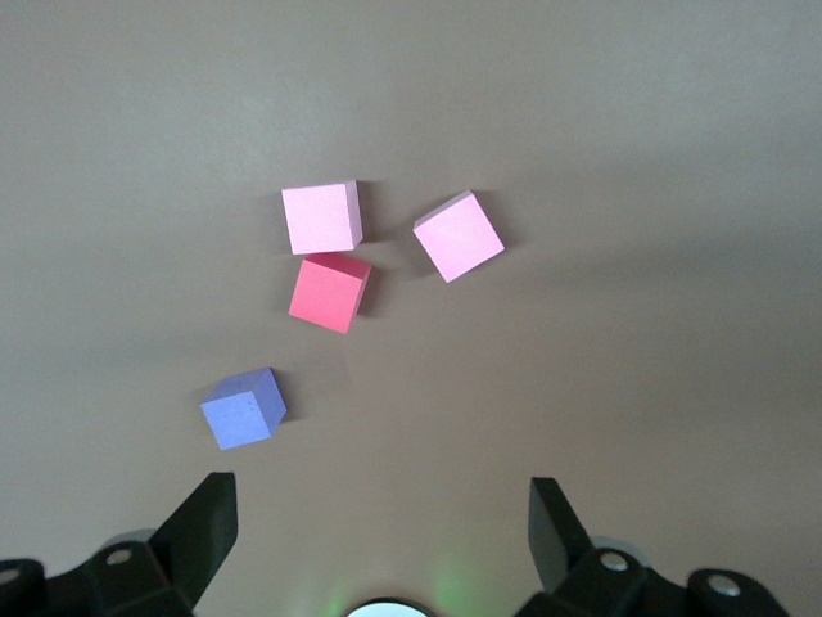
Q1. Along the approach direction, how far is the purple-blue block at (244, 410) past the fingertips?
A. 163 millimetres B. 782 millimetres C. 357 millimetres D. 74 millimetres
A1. C

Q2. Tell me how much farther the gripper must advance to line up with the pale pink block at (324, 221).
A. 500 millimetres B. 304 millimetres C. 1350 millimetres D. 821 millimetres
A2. B

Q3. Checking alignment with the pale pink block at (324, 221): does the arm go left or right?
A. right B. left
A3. B

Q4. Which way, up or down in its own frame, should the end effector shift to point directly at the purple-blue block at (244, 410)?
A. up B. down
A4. B

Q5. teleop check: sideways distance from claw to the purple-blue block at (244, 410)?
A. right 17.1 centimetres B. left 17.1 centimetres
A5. B

